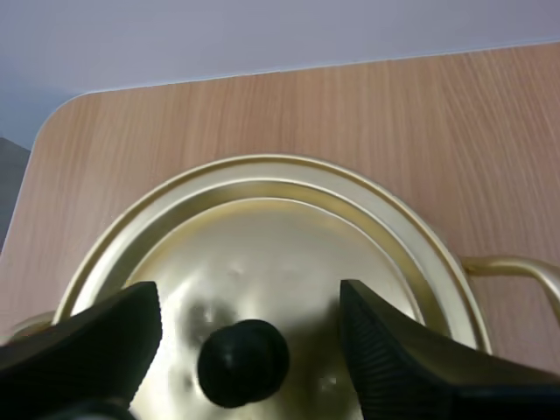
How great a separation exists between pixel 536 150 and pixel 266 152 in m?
0.168

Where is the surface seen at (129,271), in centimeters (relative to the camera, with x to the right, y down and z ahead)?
(-7.0, 2.8, 15.3)

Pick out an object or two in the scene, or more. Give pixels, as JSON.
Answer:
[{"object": "gold lid", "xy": [262, 237]}, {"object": "black knob", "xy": [244, 362]}]

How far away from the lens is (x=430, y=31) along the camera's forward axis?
220 mm

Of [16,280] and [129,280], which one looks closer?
[129,280]

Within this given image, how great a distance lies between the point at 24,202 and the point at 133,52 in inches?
5.85

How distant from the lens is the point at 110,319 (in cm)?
9.0

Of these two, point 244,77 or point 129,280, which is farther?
point 244,77

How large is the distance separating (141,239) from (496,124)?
0.217m

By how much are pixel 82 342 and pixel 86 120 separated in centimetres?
26.2

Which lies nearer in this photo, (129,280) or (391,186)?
(129,280)

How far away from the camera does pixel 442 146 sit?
0.705 ft

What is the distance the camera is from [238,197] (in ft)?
0.501

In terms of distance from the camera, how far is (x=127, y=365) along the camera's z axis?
97 mm

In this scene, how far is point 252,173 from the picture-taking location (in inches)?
5.97

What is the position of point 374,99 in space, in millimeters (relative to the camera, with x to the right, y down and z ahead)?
(61, -76, 235)

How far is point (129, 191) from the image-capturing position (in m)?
0.252

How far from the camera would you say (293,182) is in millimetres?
148
